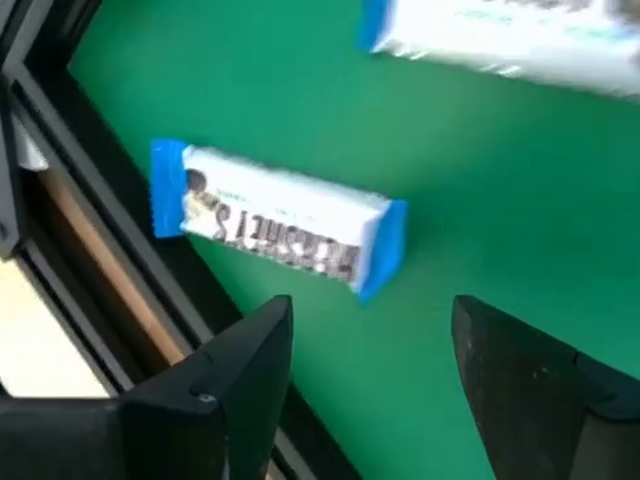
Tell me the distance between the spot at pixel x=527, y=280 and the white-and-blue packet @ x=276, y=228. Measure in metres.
0.073 m.
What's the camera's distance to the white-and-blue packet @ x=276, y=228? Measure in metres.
0.135 m.
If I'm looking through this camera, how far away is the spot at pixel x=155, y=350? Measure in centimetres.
17.7 cm.
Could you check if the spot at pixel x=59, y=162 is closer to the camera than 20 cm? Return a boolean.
True
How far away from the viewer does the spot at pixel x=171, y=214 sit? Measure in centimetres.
14.8 cm.
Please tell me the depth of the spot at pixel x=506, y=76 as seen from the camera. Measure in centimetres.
10.6 cm.
